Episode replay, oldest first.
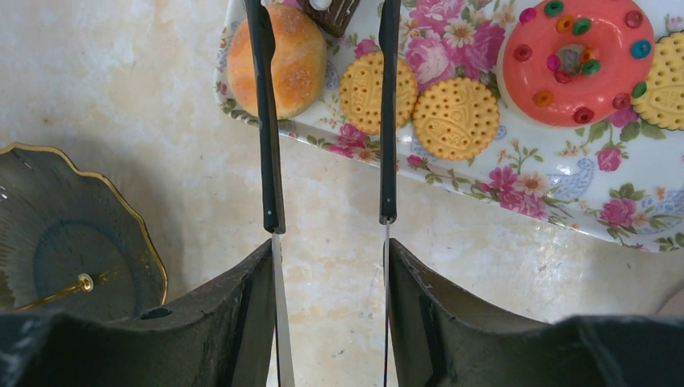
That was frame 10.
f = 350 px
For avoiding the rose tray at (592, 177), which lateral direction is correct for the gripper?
left
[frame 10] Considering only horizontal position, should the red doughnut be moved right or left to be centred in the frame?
left
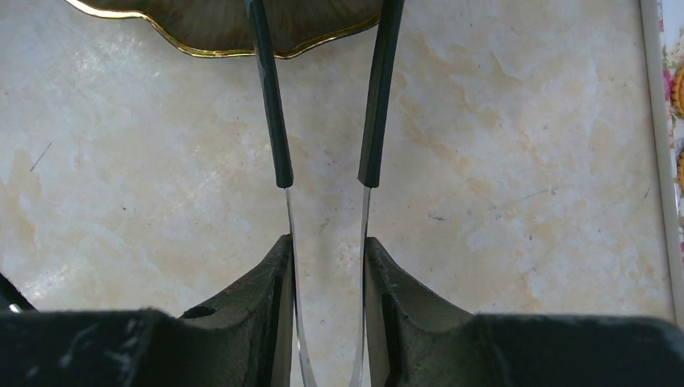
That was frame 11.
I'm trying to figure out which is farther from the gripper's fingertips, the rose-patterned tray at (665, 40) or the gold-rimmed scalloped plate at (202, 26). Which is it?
rose-patterned tray
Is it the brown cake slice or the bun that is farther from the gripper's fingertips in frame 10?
brown cake slice
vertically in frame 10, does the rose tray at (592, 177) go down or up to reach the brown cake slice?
up
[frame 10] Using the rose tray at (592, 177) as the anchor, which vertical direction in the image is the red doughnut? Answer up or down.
up
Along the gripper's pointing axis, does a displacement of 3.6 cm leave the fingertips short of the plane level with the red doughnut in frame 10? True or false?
true
